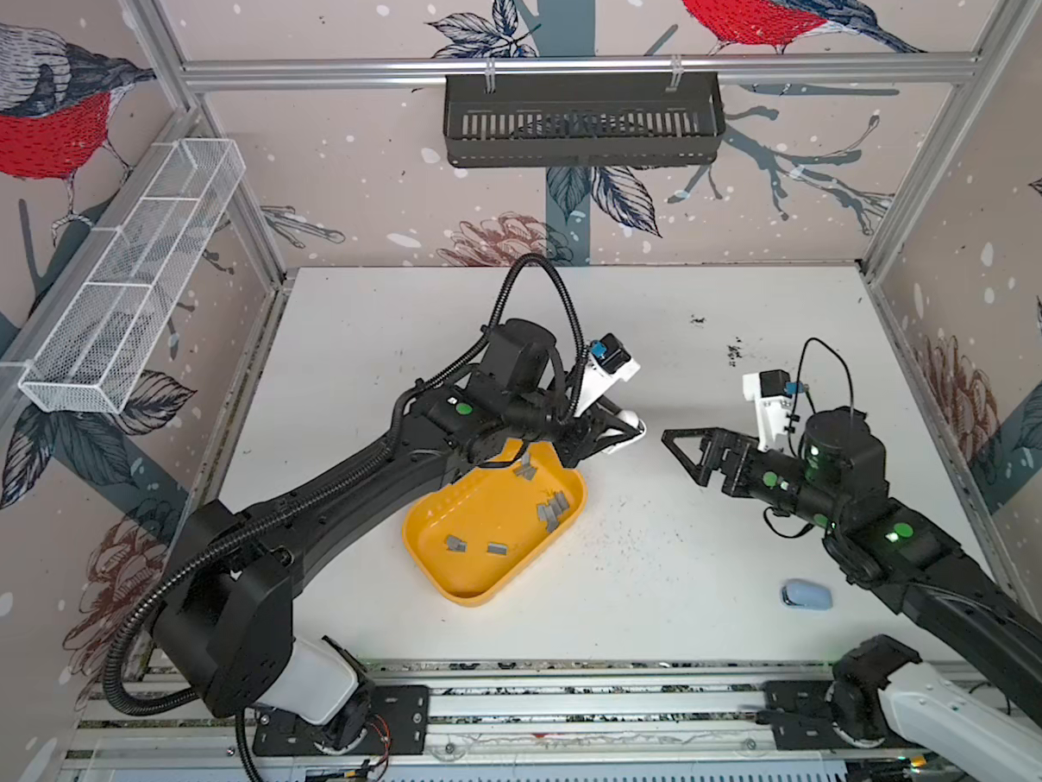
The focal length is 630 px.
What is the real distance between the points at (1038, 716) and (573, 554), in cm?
52.8
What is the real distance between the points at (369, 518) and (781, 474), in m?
0.421
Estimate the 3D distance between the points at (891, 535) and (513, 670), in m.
0.499
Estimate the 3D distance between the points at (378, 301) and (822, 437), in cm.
85.7
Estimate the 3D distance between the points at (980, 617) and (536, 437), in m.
0.416
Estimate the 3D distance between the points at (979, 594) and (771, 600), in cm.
35.7
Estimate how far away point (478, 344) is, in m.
0.638
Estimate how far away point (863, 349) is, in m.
1.104
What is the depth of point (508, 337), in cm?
62.0
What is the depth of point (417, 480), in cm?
54.2
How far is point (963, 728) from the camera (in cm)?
56.0
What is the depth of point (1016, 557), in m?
0.909
